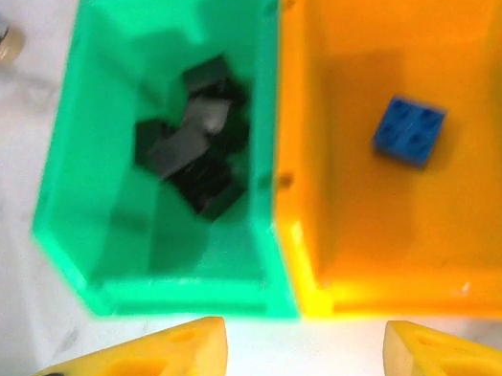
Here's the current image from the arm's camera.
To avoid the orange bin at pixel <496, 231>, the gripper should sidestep left.
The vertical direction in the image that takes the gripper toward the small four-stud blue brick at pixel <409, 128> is up.
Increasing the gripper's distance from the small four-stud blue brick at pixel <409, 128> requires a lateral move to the left.
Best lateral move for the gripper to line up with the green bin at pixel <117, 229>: left.
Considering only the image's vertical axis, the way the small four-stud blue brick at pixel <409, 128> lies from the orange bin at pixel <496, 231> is up.
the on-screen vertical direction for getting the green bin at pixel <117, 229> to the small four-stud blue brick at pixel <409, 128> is up
